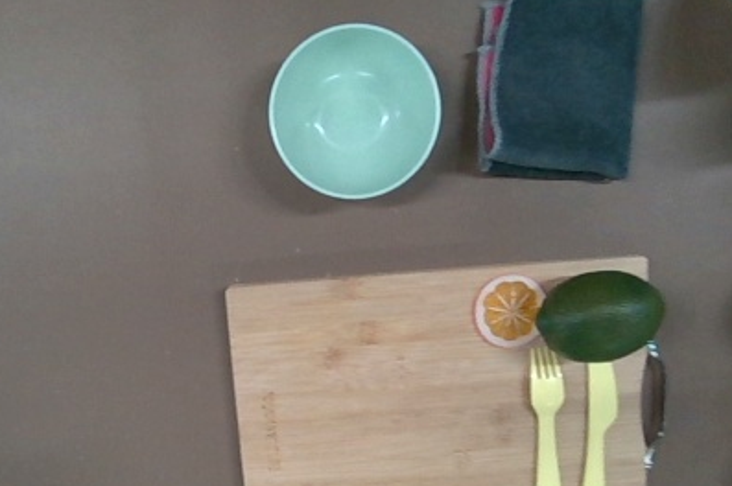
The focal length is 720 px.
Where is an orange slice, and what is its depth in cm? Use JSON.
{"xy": [509, 300], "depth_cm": 55.4}
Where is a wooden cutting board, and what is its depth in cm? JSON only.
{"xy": [386, 424], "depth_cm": 58.1}
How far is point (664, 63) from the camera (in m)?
0.539
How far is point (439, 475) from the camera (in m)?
0.587
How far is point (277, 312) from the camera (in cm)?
56.9
